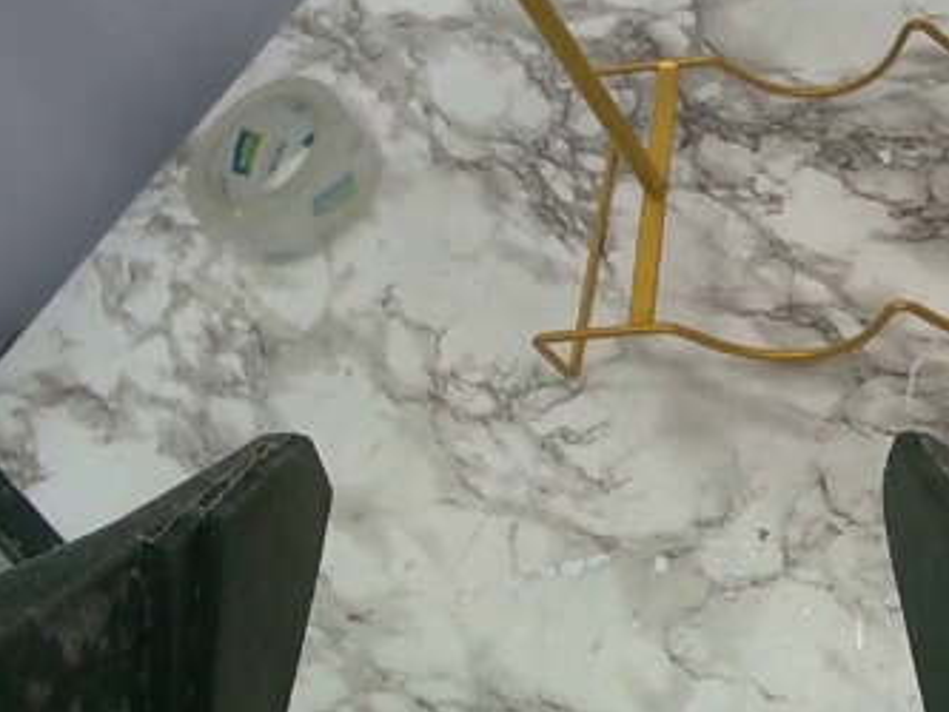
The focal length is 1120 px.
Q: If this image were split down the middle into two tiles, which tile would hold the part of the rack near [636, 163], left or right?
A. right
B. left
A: A
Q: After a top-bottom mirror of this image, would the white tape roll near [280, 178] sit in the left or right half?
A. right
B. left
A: B
